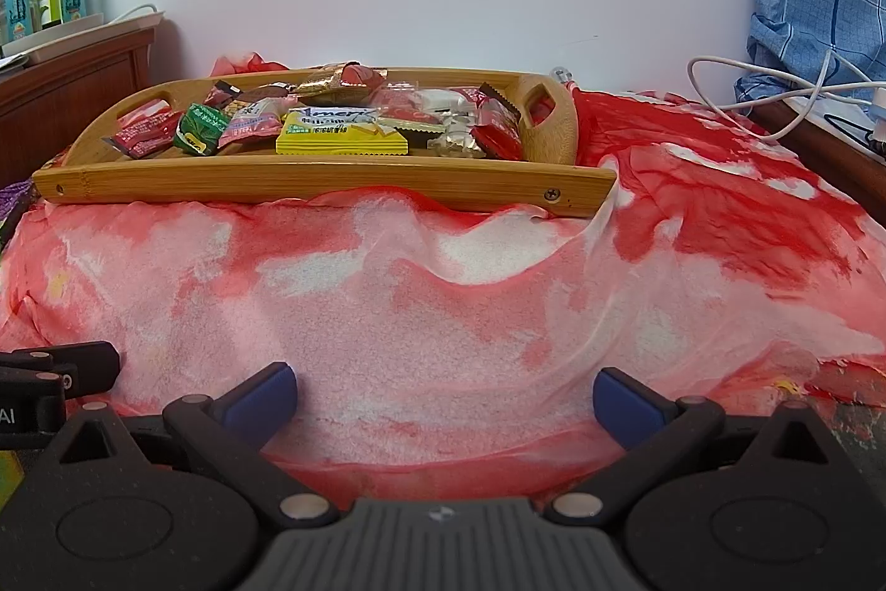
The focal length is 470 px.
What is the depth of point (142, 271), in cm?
19.4
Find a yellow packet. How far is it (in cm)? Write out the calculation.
Pixel: (335, 131)
Edge pixels: (281, 130), (397, 131)
Size in the image = sqrt((397 - 281)^2 + (131 - 130)^2) = 116 px
Real size ≈ 6.9 cm
Depth = focal length * real size / size in the image = 470 * 6.9 / 116 = 28.0 cm
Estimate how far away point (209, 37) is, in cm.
64.5
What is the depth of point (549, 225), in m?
0.221
